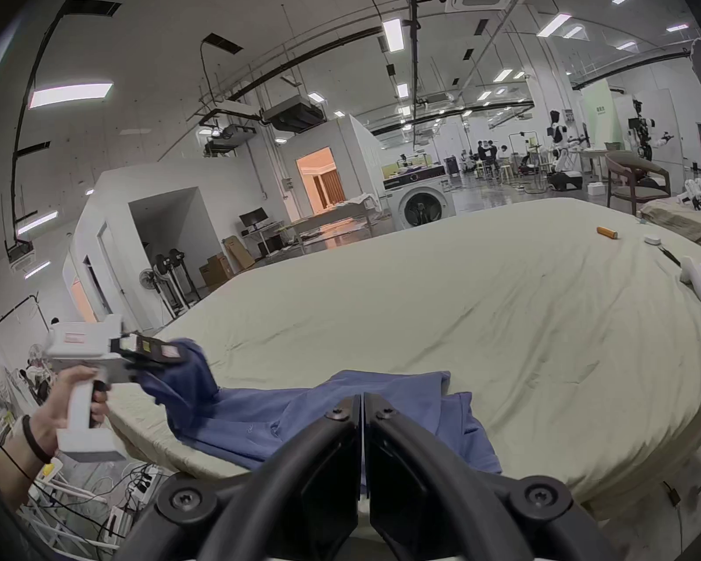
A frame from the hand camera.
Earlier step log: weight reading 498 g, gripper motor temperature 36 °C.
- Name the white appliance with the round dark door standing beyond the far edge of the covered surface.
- It looks like a front-loading washing machine.
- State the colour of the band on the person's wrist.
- Black.
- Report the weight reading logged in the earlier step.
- The logged weight reading was 498 g.
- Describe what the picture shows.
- A hand holds a white gripper device grasping a blue cloth on a large surface covered in pale fabric, with dark gripper jaws in the foreground and a big, brightly lit workspace behind.
- Say whether the spot seen at (x=323, y=399) is located less than 0.42 metres from the camera that shot this. Yes or no?
- Yes
- Depth of the spot at (x=192, y=261) from the viewer? [metres]
- 5.793 metres
- Report the point-to-point distance between the spot at (x=205, y=456) and the spot seen at (x=323, y=399). [metres]
- 0.226 metres
